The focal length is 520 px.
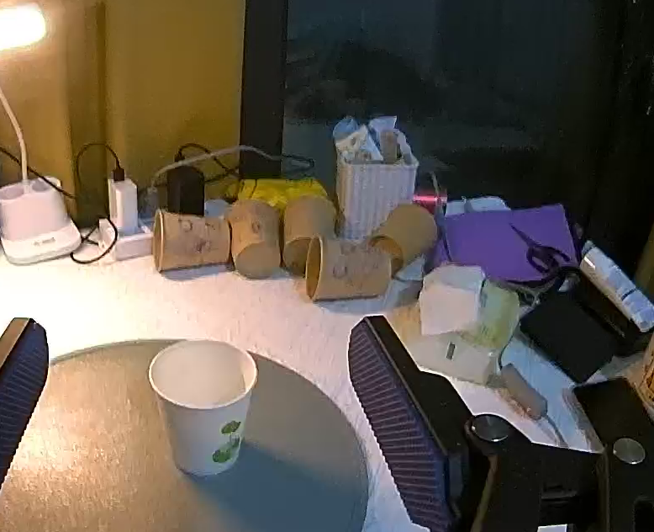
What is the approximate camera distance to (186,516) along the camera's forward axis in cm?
32.1

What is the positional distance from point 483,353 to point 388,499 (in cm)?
16.5

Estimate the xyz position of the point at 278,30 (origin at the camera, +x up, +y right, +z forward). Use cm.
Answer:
(32.8, -5.8, 67.2)

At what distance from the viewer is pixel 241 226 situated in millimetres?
610

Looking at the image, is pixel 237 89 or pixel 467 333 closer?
pixel 467 333

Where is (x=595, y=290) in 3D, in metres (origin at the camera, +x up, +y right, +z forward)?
(-0.040, 0.318, 0.550)

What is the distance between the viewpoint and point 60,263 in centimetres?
58.0

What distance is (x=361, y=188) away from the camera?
66.9 centimetres

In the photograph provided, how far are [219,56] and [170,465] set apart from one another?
48.6 cm

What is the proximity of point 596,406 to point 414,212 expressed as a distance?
32.8 centimetres

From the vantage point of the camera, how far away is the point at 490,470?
0.239 ft

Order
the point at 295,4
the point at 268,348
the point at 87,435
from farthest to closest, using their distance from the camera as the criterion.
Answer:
the point at 295,4 > the point at 268,348 > the point at 87,435

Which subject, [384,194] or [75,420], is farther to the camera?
[384,194]

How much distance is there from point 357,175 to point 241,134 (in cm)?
17.9

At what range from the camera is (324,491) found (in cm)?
35.8

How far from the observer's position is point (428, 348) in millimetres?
481

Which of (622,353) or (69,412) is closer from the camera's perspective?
(69,412)

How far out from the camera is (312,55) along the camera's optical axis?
2.381 ft

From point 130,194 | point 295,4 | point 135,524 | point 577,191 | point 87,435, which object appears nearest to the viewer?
point 135,524

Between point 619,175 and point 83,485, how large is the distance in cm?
116.1

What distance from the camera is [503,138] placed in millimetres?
1022

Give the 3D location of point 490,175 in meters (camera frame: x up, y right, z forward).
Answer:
(0.176, 0.350, 1.044)

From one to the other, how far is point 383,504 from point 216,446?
13.1 centimetres
